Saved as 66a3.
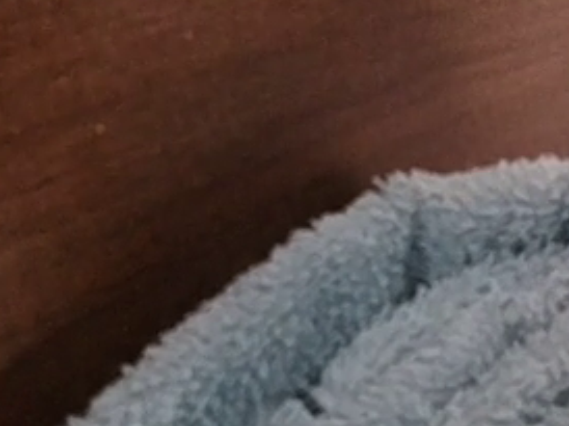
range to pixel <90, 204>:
0.071m
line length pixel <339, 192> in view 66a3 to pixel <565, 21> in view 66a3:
0.081m
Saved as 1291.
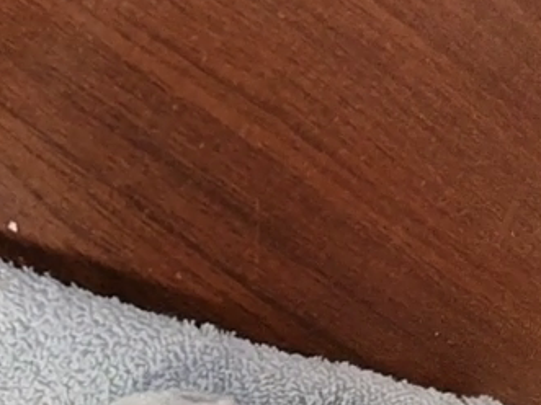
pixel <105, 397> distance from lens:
0.111m
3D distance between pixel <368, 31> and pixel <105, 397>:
0.106m
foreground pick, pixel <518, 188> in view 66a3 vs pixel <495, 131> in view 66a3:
pixel <518, 188> in view 66a3
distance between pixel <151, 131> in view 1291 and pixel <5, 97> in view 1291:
0.035m
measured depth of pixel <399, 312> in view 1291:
0.140m
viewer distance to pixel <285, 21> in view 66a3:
0.088m
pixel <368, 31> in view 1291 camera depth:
0.133m
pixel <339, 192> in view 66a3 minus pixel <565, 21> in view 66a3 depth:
-0.046m
